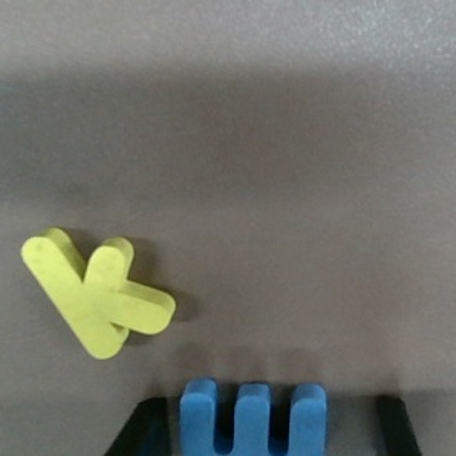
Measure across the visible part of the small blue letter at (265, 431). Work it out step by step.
Real size ≈ 3.6 cm
Edge pixels: (180, 426), (326, 435)
Size in pixels = √((326 - 180)² + (435 - 426)²) = 146 px
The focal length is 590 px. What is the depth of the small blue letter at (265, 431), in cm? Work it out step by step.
Depth = focal length · real size / size in pixels = 590 · 3.6 / 146 = 14.5 cm
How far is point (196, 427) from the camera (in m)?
0.14
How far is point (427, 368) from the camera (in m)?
0.15
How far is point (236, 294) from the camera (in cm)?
14.4
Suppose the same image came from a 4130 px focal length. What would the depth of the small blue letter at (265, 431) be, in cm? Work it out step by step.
Depth = focal length · real size / size in pixels = 4130 · 3.6 / 146 = 101.8 cm
